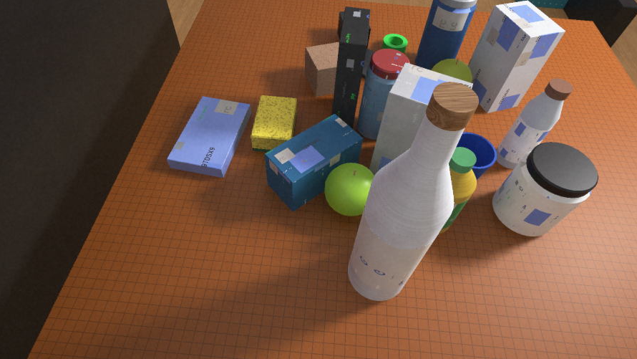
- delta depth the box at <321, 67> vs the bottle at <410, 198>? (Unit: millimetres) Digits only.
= 335
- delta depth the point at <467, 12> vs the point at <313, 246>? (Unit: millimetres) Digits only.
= 120
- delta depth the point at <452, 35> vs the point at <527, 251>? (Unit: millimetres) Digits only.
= 142
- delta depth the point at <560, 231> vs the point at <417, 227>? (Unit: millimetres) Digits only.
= 225
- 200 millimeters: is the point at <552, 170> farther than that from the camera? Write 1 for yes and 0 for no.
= 1
